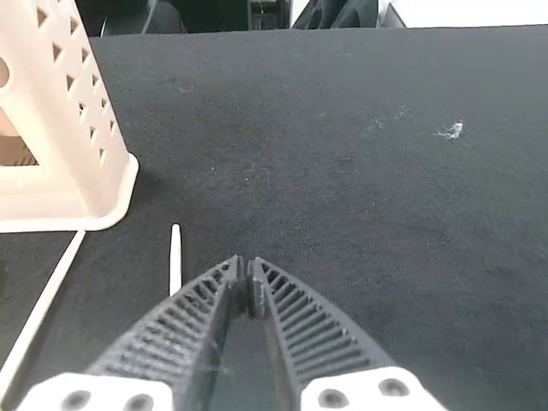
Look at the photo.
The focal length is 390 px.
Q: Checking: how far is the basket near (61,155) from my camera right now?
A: 195 mm.
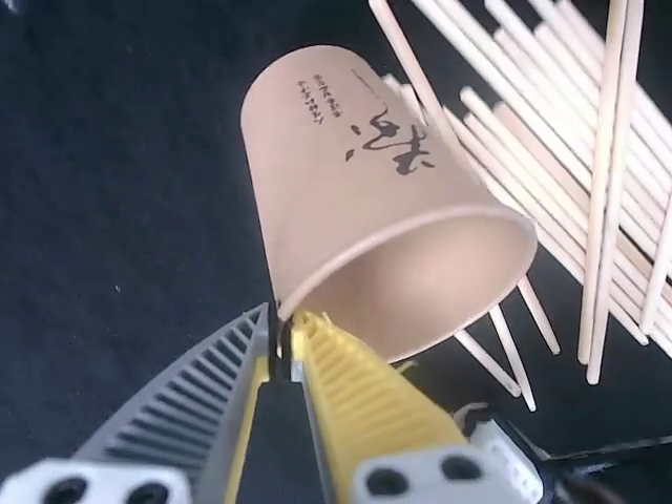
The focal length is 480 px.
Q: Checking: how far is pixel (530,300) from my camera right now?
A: 236 mm.
